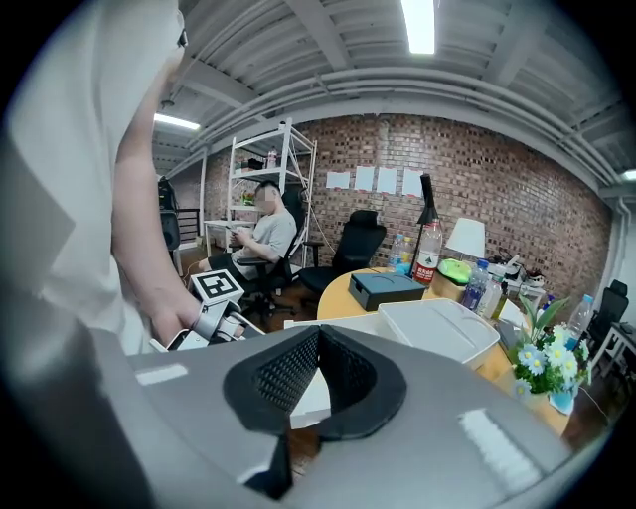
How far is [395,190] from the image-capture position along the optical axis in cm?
150.5

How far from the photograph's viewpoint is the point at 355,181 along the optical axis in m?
1.67

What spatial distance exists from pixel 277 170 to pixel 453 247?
5.189ft

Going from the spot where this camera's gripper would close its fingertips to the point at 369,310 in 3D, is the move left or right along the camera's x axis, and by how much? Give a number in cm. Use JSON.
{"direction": "right", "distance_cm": 16.3}

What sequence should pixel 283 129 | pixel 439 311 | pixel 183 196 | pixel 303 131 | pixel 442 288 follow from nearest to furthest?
1. pixel 439 311
2. pixel 442 288
3. pixel 283 129
4. pixel 303 131
5. pixel 183 196

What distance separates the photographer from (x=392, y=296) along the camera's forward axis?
441 mm

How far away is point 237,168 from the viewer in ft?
5.49

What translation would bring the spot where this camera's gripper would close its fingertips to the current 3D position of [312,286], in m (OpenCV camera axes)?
(-0.048, 0.231, 1.122)

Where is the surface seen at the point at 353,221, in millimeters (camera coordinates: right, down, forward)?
(366, -339, 1568)

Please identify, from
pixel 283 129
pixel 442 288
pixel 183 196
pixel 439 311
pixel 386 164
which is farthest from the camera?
pixel 183 196

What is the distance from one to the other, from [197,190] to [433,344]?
4.87 m

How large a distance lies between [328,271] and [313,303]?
1.577 ft

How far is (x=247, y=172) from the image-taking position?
1.56m

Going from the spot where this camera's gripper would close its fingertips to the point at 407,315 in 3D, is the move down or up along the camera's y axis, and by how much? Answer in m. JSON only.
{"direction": "down", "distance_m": 0.088}

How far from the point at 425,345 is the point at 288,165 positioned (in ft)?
7.35

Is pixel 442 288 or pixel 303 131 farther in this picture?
pixel 303 131

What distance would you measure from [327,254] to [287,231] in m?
1.12

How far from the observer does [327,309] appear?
437mm

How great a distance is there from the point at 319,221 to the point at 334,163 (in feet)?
2.52

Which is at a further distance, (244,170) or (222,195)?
(222,195)

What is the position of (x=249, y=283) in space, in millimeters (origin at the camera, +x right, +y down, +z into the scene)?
(-486, 218, 986)

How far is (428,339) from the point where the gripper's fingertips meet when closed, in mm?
264

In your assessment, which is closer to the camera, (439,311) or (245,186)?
(439,311)

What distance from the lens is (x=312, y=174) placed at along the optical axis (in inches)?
71.98

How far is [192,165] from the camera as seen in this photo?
311.0 cm

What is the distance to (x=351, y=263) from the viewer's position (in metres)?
1.04

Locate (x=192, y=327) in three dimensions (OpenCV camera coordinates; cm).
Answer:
(-16.3, 9.6, 14.7)
